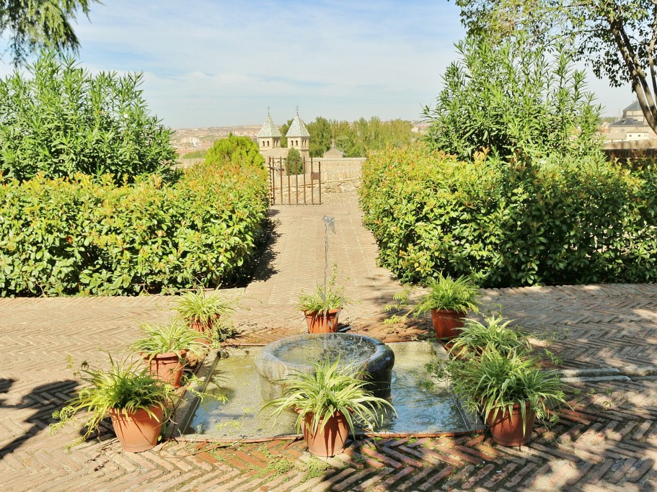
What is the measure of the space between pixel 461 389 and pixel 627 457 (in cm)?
112

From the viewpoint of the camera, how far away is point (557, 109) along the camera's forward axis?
1158 cm

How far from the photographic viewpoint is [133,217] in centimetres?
821

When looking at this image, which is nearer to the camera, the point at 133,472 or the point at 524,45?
the point at 133,472

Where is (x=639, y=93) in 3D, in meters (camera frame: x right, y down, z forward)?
(8.71, -4.28, 16.28)

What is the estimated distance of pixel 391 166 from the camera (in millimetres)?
10713

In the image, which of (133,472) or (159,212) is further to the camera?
(159,212)

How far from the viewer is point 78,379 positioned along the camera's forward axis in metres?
5.34

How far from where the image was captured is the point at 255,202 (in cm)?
1008

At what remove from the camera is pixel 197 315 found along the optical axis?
243 inches

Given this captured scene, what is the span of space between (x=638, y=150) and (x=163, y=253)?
2016 cm

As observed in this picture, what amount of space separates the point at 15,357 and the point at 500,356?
477 centimetres

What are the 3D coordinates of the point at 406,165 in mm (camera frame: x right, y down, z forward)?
(1315, -1364, 9807)

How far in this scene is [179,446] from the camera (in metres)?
4.06

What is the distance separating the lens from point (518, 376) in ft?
13.3

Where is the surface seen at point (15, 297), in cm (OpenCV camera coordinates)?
(-466, 76, 864)

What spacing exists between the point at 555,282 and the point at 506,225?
1305 millimetres

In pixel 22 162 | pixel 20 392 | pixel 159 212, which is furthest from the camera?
pixel 22 162

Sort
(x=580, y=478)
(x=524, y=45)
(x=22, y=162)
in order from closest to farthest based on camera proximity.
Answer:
1. (x=580, y=478)
2. (x=22, y=162)
3. (x=524, y=45)

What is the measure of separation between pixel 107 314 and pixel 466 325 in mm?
4525

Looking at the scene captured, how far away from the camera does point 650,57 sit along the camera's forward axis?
15391 mm

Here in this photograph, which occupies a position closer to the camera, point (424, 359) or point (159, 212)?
point (424, 359)

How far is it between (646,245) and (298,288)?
5072 mm
